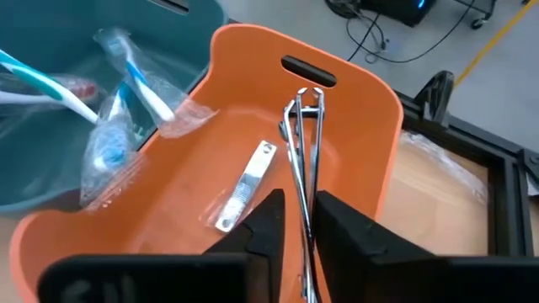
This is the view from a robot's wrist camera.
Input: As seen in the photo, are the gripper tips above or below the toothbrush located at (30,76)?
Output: below
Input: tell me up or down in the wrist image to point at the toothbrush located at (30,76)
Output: up
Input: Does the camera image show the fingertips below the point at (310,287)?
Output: no
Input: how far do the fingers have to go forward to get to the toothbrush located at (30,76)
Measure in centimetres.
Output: approximately 9.6 cm
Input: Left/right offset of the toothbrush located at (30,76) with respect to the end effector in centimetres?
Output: left: 17.6 cm
